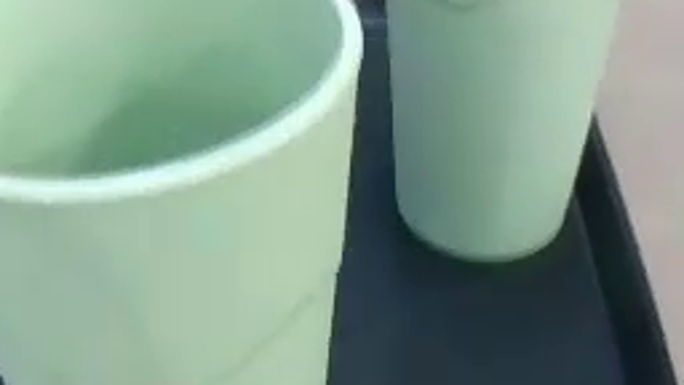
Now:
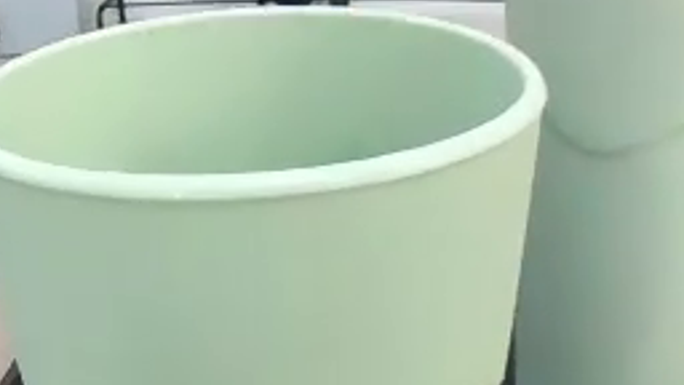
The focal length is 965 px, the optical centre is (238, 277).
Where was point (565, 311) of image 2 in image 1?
[436, 136]
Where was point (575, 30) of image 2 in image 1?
out of view
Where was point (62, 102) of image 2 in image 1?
out of view
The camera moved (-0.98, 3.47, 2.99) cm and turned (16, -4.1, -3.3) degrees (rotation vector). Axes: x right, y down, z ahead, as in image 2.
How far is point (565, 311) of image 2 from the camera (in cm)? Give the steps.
In image 1: (436, 136)
Lens distortion: too large to triangulate
Depth ≈ 27.6 cm
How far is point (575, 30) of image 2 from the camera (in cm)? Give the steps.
In image 1: out of view, so can't triangulate
Depth ≈ 22.8 cm
